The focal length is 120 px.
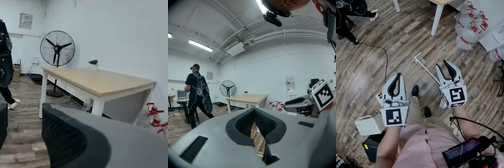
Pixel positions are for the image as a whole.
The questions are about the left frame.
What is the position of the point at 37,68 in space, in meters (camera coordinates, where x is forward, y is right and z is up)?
(3.814, -1.543, 0.486)

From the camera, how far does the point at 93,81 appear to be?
1046 millimetres

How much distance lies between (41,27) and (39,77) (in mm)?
1736

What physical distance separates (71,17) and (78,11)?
269mm

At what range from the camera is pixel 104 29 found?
1816 millimetres

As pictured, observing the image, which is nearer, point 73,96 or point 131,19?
point 131,19

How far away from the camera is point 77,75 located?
120.6 centimetres

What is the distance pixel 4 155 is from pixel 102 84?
1014 millimetres

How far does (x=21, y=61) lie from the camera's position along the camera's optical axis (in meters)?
3.366

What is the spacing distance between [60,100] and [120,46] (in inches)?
57.18

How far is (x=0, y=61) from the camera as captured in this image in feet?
3.519

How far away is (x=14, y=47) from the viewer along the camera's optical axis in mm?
3041

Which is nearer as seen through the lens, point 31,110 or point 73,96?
point 31,110

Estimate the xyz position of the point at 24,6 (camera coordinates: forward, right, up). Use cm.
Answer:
(280.5, -170.4, 245.6)

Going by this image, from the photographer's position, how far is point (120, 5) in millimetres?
1536

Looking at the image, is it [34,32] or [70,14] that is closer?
[70,14]

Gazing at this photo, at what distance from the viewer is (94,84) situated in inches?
37.99
